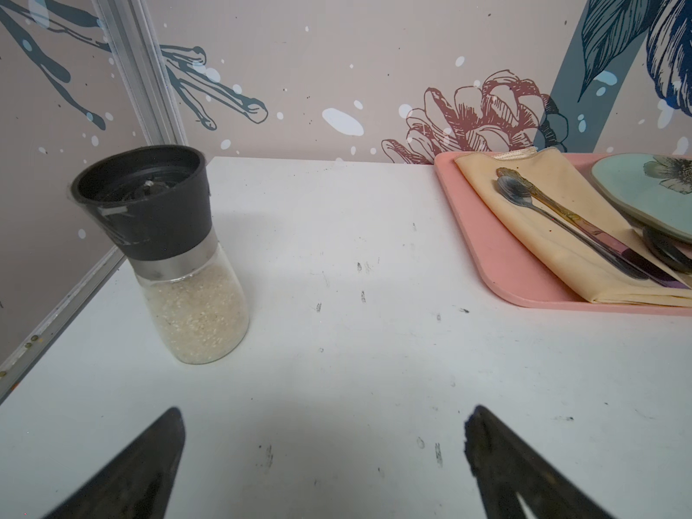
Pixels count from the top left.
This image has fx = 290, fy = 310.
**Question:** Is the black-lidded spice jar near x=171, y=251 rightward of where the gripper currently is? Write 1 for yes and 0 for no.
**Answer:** 0

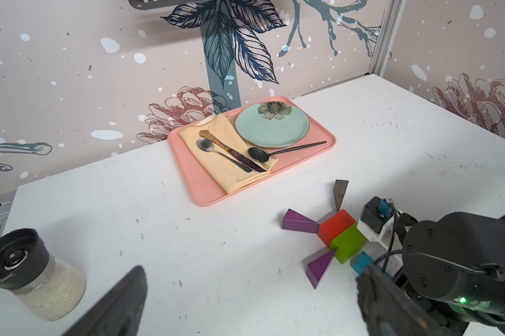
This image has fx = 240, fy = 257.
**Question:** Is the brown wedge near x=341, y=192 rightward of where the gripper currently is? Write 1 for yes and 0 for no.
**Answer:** 1

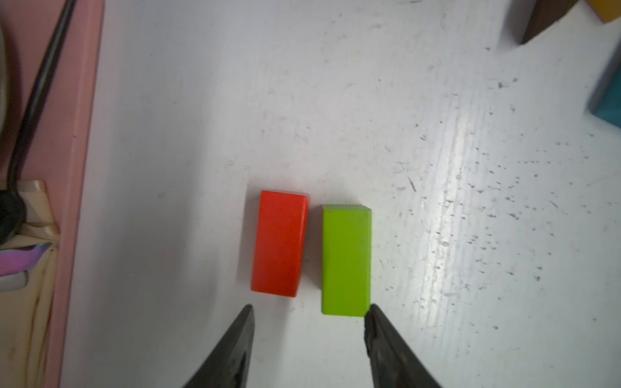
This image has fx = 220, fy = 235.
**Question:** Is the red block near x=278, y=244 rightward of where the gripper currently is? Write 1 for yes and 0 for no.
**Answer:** 0

